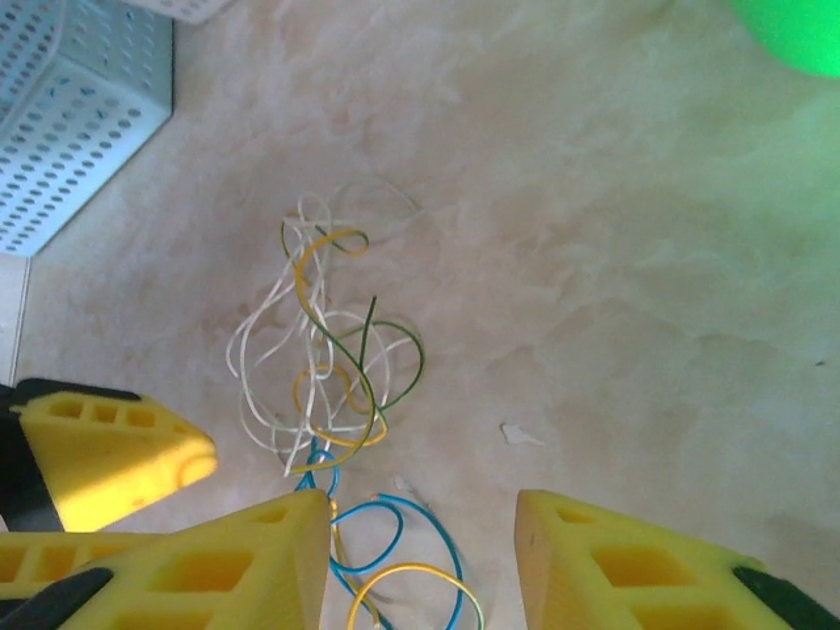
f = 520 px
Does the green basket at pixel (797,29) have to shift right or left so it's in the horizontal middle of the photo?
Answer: Left.
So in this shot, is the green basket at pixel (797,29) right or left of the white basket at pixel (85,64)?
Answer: Right.
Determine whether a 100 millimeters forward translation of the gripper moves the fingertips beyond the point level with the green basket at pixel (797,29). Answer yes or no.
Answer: Yes.
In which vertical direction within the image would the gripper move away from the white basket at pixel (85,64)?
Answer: Down.
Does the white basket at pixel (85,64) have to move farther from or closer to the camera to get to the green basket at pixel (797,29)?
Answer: Closer.
